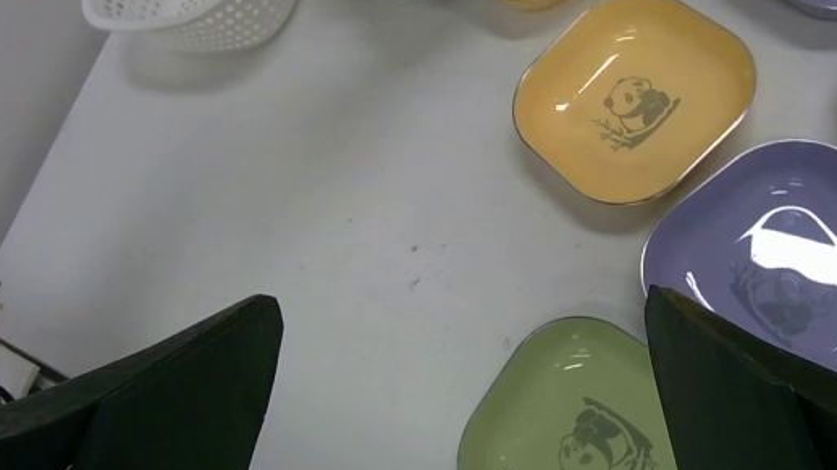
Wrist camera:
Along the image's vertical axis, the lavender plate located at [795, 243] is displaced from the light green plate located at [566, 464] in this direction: up.
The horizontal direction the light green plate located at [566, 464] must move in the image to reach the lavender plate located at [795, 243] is right.
